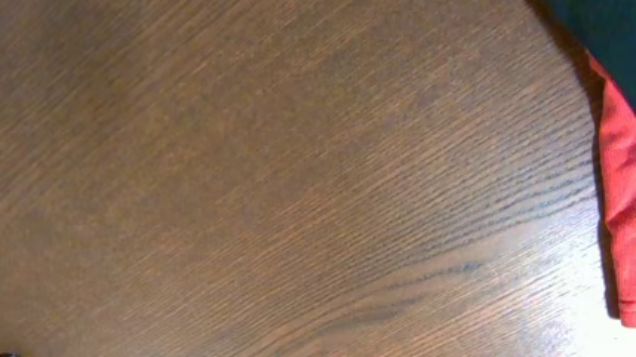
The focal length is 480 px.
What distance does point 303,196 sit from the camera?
0.258 metres

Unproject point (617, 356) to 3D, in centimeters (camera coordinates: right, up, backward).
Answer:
(15.5, -9.3, -26.7)

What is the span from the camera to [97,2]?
0.244 metres

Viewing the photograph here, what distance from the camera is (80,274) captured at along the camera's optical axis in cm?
26.8

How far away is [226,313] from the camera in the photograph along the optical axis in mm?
269

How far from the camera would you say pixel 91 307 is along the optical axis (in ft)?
0.889

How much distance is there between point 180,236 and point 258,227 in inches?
1.78

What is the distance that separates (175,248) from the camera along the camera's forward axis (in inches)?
10.39

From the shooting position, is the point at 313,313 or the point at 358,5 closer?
the point at 358,5

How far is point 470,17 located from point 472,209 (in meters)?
0.093

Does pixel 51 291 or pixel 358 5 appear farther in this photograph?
pixel 51 291

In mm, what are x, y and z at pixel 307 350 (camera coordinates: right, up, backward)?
(-6, -98, -272)

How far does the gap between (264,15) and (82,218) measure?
0.499 ft

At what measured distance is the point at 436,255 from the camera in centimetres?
26.1

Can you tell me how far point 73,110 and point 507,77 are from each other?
225mm

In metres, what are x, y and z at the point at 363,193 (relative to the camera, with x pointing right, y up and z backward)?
(0.023, -0.008, -0.257)

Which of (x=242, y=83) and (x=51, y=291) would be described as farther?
(x=51, y=291)

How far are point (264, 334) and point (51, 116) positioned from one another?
173 millimetres

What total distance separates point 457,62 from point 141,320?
22.2 centimetres

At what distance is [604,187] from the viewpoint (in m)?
0.252

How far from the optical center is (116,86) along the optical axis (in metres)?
0.251
